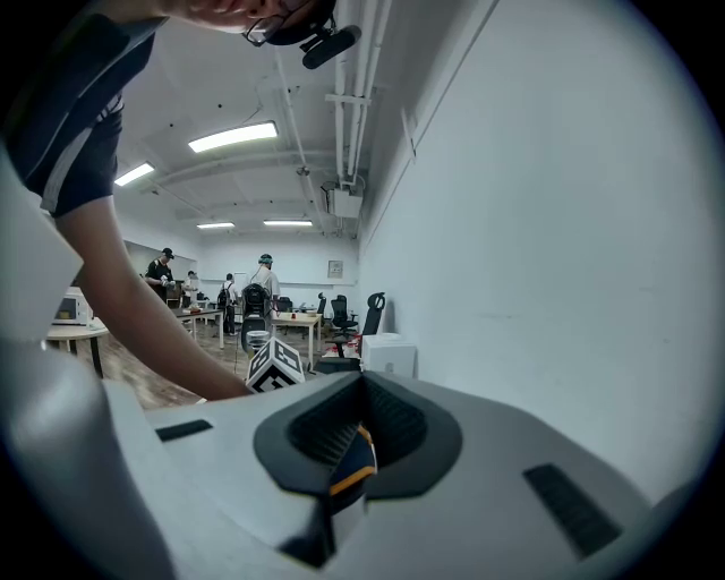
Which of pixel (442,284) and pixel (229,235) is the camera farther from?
Pixel (229,235).
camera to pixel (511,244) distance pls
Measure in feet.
1.2 ft.
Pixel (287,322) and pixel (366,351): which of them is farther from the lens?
Pixel (287,322).
